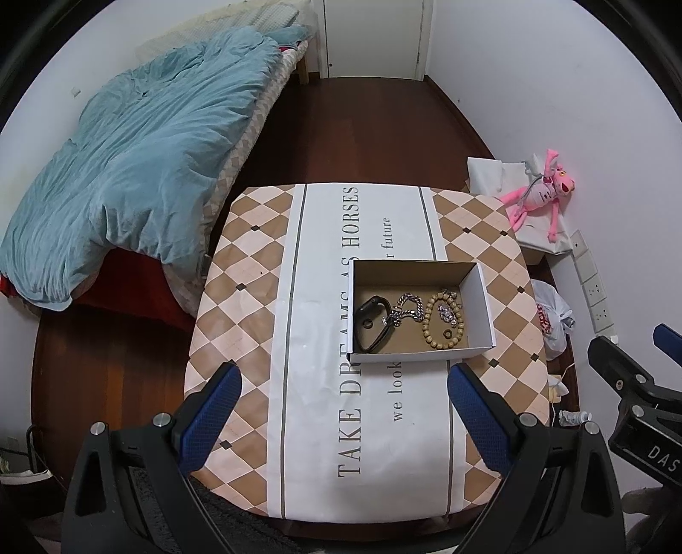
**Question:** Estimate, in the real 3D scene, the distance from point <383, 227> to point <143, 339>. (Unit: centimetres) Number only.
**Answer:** 95.9

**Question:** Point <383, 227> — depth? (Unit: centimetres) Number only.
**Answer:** 43.9

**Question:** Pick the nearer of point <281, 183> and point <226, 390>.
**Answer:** point <226, 390>

